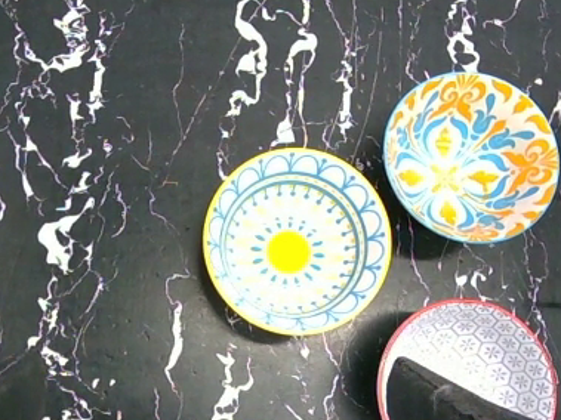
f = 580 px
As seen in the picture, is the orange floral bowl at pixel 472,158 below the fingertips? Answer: No.
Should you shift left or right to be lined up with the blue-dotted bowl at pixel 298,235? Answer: Right.
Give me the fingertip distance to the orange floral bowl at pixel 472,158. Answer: 36.2 cm.
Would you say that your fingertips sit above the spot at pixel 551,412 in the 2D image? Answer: Yes.
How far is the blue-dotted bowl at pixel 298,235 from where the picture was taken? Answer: 42.0 cm.
